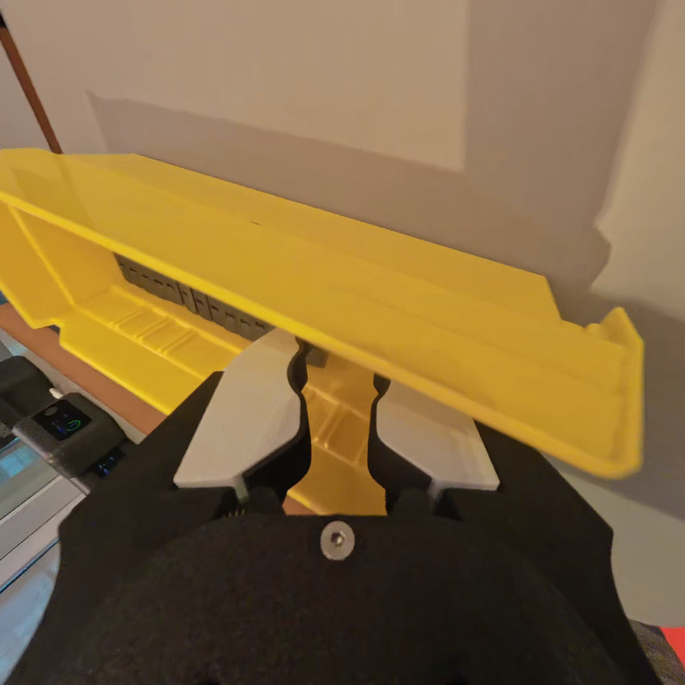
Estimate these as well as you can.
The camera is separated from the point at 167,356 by 17.9 centimeters.
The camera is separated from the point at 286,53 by 12.5 centimeters.
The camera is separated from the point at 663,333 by 11.7 centimeters.
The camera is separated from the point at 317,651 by 3.8 centimeters.
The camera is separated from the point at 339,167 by 14.1 centimeters.
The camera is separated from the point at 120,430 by 32.5 centimeters.
